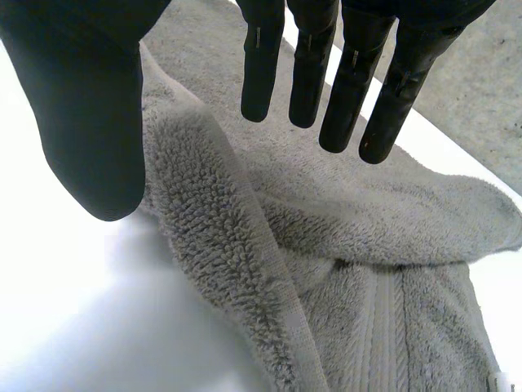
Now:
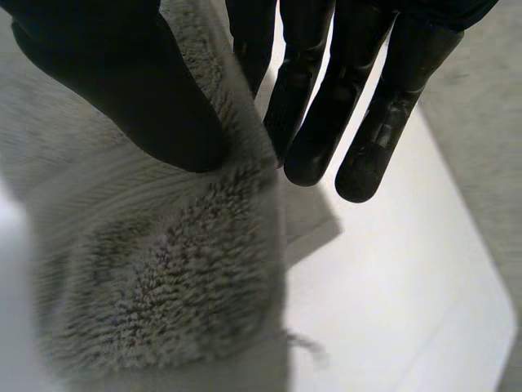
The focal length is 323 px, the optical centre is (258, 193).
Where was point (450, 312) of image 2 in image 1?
out of view
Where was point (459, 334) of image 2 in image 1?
out of view
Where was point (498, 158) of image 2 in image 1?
out of view
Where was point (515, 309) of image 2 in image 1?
out of view
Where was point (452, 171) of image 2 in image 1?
out of view
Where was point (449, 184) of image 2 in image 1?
out of view
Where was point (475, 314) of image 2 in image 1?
out of view
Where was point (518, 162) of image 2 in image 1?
out of view
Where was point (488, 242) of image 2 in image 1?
out of view
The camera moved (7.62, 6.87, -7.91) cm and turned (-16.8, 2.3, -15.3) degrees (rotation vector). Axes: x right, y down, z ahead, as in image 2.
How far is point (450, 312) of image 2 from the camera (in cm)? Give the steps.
In image 1: out of view, so can't triangulate
Depth by eye ≈ 43.8 cm
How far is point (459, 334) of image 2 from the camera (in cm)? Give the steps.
In image 1: out of view, so can't triangulate
Depth by eye ≈ 43.8 cm
